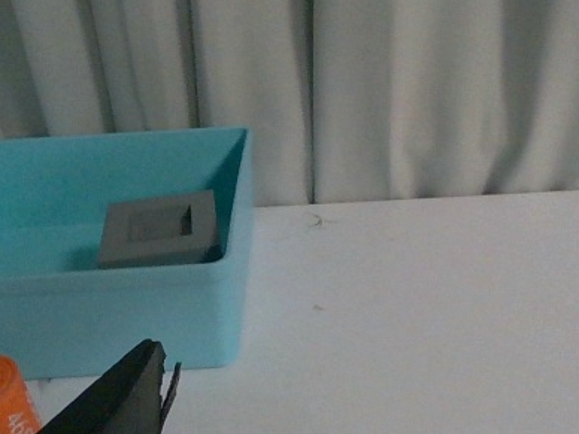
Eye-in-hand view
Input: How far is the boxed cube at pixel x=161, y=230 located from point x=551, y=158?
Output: 42.9 cm
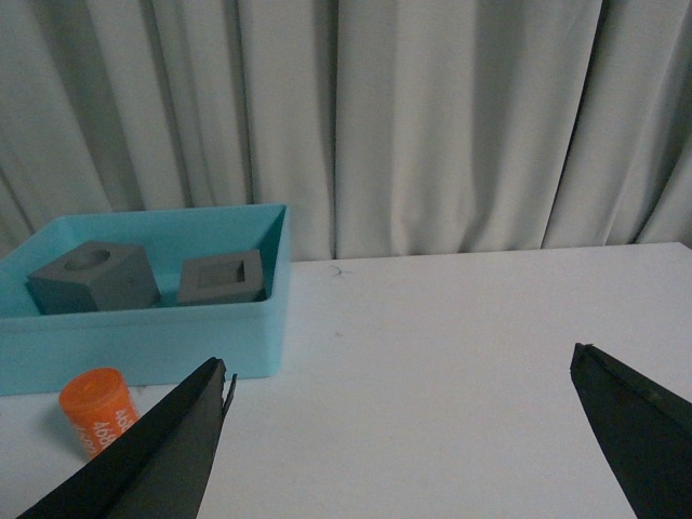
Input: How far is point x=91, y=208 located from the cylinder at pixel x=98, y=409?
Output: 37.0 cm
